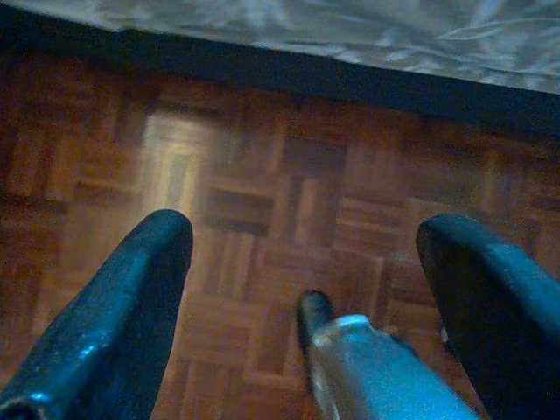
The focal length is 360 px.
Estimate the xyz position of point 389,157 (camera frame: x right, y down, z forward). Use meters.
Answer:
(0.208, -0.099, 0.661)

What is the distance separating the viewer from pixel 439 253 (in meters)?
0.090

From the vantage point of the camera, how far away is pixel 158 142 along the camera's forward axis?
0.649 metres

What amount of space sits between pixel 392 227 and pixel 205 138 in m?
0.387

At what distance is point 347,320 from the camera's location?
0.998 feet

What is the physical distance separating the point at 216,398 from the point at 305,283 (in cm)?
26.8

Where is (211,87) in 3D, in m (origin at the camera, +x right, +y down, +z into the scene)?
(-0.125, -0.225, 0.650)

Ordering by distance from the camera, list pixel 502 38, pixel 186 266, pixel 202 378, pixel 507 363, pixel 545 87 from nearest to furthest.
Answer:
pixel 507 363, pixel 186 266, pixel 502 38, pixel 545 87, pixel 202 378

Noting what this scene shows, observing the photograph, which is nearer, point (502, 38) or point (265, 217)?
point (502, 38)

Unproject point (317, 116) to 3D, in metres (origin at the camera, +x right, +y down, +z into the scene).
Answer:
(0.071, -0.174, 0.659)

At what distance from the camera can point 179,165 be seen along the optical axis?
65.0 cm

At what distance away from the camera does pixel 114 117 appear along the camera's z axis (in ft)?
2.119

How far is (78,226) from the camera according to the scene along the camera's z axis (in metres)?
0.642

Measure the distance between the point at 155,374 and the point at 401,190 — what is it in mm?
645

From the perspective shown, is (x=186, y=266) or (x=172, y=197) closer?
(x=186, y=266)

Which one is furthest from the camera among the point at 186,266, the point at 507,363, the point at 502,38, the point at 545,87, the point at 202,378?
the point at 202,378

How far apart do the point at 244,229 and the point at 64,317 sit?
0.597 meters

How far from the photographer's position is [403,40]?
1.302ft

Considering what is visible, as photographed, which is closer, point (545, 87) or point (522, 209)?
point (545, 87)

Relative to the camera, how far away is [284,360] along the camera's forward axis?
645 millimetres

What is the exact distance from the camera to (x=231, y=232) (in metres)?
0.655

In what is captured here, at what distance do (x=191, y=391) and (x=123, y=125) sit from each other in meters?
0.505

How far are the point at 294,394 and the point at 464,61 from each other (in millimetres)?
596
